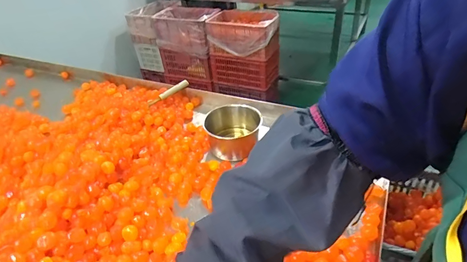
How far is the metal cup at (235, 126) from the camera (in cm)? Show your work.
Opposite edges: (202, 125), (261, 125)
Actual span ≈ 15.4 cm
Apparent span = 261 - 202 = 59 px
Focal length ≈ 310 px
Depth = focal length · actual span / apparent span = 310 · 15.4 / 59 = 80.9 cm
